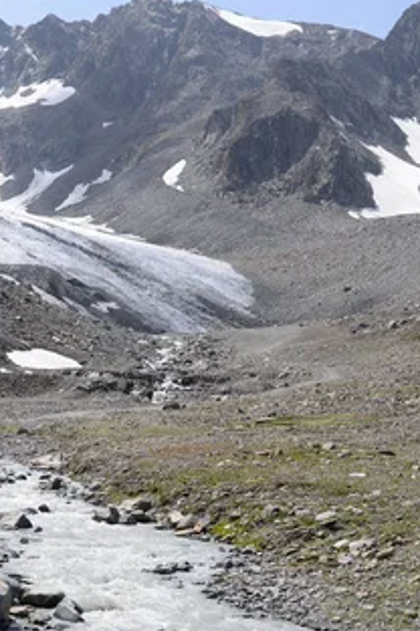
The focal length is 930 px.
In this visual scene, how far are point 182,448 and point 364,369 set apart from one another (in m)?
34.5

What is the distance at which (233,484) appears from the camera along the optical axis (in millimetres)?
30108

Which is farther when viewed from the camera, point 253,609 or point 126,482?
point 126,482

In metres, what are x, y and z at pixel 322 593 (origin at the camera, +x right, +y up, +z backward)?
(2.52, -6.30, -20.89)

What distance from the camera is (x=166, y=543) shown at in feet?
85.3

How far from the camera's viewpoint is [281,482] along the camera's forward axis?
2962 cm

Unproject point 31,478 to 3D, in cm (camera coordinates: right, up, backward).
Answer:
(-689, -633, -3517)

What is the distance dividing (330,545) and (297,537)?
1.33 metres

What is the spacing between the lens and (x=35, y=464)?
3830 cm

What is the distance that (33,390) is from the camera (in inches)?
2768

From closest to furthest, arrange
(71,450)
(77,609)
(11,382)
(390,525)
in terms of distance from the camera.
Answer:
(77,609) < (390,525) < (71,450) < (11,382)

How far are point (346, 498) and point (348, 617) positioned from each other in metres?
7.77

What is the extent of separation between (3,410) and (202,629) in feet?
137

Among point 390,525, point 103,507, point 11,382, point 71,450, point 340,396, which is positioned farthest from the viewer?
point 11,382

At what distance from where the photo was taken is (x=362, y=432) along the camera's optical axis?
129 feet

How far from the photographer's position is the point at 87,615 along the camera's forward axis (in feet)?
64.1

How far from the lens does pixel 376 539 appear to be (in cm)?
2351

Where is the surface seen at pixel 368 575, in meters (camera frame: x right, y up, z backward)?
(3.66, -6.05, -21.57)

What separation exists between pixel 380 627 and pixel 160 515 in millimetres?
11417

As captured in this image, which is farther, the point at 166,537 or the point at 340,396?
the point at 340,396

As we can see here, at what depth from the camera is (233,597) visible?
68.9 feet

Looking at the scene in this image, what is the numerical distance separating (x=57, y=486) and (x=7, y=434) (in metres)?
14.5
